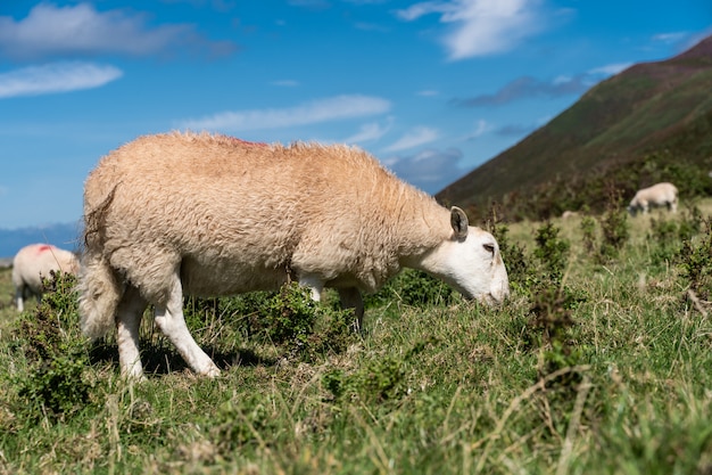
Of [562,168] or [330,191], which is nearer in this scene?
[330,191]

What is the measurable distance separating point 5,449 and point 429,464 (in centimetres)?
254

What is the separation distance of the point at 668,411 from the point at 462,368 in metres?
1.67

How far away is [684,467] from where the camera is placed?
2.37 m

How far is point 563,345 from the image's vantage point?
407cm

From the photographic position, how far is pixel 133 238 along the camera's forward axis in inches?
222

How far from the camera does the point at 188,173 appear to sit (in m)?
5.74

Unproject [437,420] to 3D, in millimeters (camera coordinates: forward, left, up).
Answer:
(3477, -390, -878)

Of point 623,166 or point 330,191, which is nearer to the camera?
point 330,191

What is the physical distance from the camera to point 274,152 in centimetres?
625

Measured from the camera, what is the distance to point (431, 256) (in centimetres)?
711

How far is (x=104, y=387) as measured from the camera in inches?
186

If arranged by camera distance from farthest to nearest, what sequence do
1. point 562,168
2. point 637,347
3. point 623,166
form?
point 562,168 → point 623,166 → point 637,347

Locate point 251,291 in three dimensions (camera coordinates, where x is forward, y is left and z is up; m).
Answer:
(6.34, 0.91, -0.47)

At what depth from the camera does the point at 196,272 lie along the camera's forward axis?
19.6ft

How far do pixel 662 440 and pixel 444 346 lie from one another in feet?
9.19

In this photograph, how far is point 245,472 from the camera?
2742 mm

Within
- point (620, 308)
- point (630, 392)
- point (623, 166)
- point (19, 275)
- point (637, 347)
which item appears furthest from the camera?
point (623, 166)

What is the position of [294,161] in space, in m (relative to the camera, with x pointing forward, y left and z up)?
(6.21, 0.53, 0.65)

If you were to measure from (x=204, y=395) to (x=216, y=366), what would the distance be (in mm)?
1093

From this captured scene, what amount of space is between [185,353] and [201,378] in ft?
1.60

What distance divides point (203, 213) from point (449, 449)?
324 centimetres

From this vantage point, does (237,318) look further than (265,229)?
Yes
